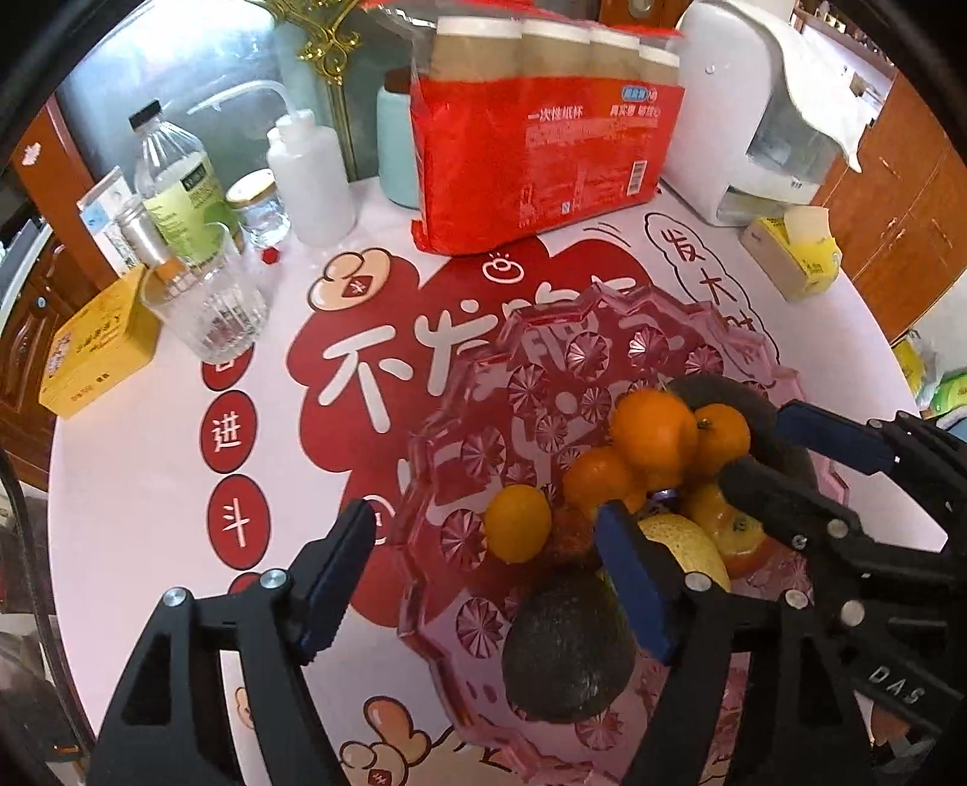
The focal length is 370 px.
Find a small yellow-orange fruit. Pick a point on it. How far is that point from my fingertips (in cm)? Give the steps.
Where the fingertips would meet: pixel (480, 506), depth ≈ 13.1 cm
Small yellow-orange fruit: pixel (519, 523), depth ≈ 16.0 cm
Forward = object depth - fingertip depth = 16.0 - 13.1 = 2.9 cm
Right of the fingertips ≈ 1.7 cm
Down from the fingertips ≈ 1.6 cm
Straight-line distance = sqrt(forward^2 + right^2 + down^2) = sqrt(2.9^2 + 1.7^2 + 1.6^2) = 3.7 cm
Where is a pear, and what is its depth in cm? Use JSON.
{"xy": [689, 548], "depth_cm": 14.1}
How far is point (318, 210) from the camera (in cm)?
26.8
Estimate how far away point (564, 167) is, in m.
0.246
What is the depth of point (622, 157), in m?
0.265
